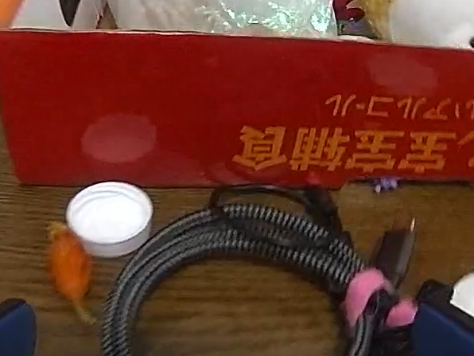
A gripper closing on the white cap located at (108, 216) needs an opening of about 3.0 centimetres.
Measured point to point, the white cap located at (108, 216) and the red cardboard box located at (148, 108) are 4.0 centimetres apart.
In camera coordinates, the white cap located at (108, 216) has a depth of 20.6 centimetres.
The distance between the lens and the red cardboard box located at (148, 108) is 20.3 centimetres.
